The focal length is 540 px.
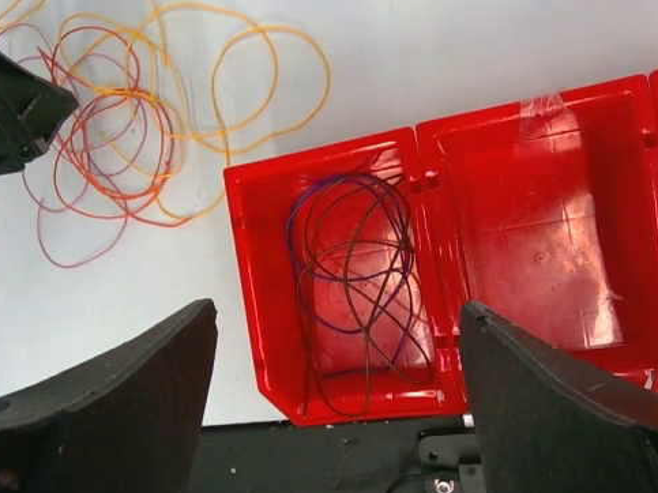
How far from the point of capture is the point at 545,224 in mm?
352

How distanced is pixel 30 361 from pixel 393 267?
34.0 centimetres

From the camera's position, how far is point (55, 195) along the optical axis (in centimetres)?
46.6

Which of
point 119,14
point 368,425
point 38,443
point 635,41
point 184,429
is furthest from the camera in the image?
point 119,14

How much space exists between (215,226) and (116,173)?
101 millimetres

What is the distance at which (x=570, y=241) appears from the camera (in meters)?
0.348

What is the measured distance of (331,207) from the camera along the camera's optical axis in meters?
0.389

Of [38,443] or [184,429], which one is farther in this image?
[184,429]

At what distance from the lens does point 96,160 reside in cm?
45.3

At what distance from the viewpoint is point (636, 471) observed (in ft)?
0.194

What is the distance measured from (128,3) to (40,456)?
1.501ft

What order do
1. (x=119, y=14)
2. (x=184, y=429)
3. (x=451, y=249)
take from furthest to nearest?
1. (x=119, y=14)
2. (x=451, y=249)
3. (x=184, y=429)

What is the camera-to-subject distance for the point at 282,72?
0.404 metres

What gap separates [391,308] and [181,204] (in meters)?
0.188

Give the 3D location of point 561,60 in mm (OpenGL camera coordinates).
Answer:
(154, 123, -349)

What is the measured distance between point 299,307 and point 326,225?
6.3 centimetres

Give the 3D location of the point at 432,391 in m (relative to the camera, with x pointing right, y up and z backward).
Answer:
(0.066, -0.092, -0.336)

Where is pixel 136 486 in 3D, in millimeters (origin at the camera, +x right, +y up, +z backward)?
(-34, -42, -93)

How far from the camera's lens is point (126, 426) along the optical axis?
0.089 m

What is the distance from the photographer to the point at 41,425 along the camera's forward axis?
67 millimetres

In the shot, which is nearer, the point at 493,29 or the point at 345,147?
the point at 345,147

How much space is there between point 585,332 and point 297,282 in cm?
20.1

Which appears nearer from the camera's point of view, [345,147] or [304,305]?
[345,147]
